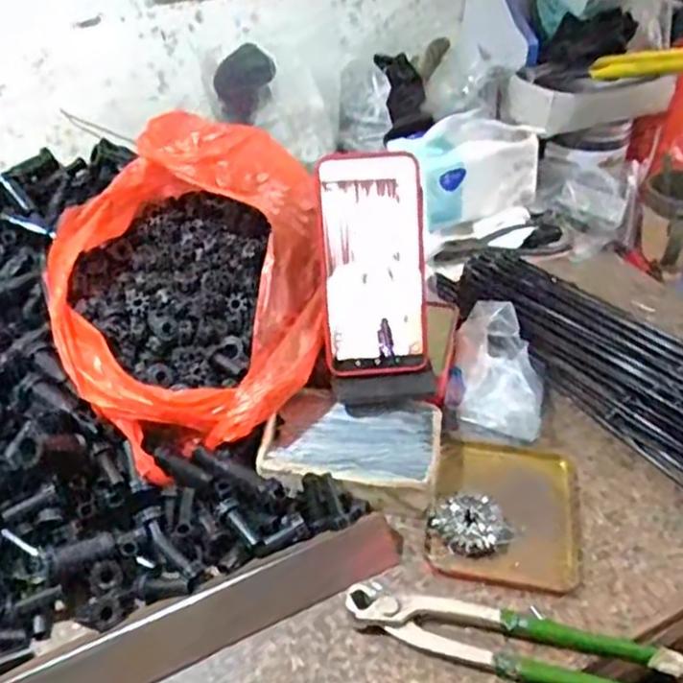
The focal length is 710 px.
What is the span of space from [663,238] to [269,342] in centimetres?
53.9

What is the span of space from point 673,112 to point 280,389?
26.17 inches

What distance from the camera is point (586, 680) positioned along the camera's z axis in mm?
407

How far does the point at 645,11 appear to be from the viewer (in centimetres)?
91.3

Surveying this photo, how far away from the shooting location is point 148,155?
0.587 m

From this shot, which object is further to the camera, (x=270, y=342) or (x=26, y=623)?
(x=270, y=342)

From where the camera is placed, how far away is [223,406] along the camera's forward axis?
505 millimetres

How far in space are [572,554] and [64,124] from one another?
64.8cm

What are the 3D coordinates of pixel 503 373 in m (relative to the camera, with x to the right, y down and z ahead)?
(0.132, 0.026, 0.580)

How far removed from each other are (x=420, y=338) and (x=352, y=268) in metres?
0.076

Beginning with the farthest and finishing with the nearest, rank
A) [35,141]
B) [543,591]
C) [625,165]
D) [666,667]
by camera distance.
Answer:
[625,165], [35,141], [543,591], [666,667]

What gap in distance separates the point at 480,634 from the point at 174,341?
0.988ft

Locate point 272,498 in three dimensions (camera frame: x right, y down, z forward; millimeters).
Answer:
(-48, 109, 490)

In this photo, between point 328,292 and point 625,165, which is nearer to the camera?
point 328,292

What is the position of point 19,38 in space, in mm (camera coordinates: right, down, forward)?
(-312, -293, 685)

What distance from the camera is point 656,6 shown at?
89.7 centimetres

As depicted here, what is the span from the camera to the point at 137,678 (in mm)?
425

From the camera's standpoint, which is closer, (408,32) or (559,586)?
(559,586)

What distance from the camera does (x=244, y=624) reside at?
45.3 cm

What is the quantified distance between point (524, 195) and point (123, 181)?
467 mm

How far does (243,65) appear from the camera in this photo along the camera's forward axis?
68.2cm

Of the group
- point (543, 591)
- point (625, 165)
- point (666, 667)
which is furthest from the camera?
point (625, 165)

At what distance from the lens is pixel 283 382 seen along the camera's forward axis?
506mm
